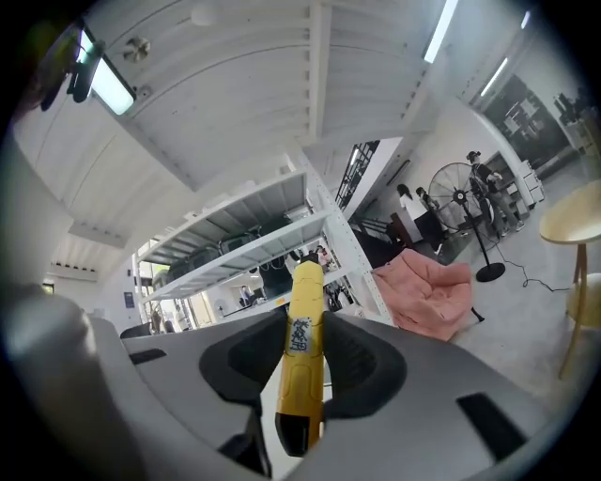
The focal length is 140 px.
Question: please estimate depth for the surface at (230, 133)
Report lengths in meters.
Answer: 1.5 m

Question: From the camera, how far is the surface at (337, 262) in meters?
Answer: 1.6 m

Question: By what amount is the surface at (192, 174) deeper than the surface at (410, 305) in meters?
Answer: 0.8 m

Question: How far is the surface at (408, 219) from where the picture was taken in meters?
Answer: 4.6 m

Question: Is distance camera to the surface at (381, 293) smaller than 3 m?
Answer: yes

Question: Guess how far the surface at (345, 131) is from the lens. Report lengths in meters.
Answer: 2.0 m

